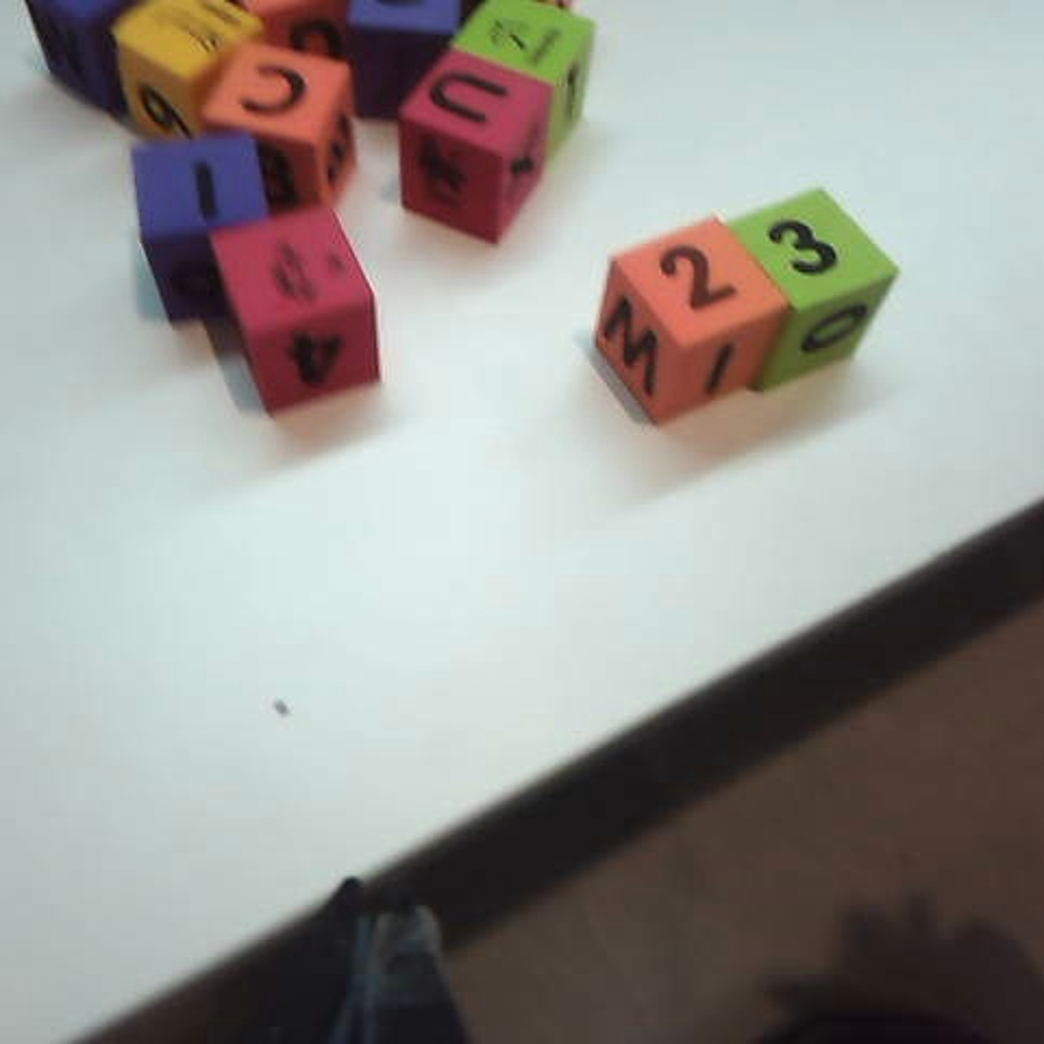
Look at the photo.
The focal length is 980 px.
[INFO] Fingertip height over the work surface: 0.233 metres.
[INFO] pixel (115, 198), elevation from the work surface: 0.000 metres.
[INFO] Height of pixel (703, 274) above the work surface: 0.051 metres.
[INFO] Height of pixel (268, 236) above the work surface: 0.051 metres.
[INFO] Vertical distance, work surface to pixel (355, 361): 0.017 metres.
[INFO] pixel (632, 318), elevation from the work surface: 0.036 metres.
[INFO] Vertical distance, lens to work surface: 0.335 metres.
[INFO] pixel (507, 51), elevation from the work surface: 0.050 metres.
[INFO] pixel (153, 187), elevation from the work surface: 0.050 metres.
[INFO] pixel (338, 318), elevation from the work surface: 0.045 metres.
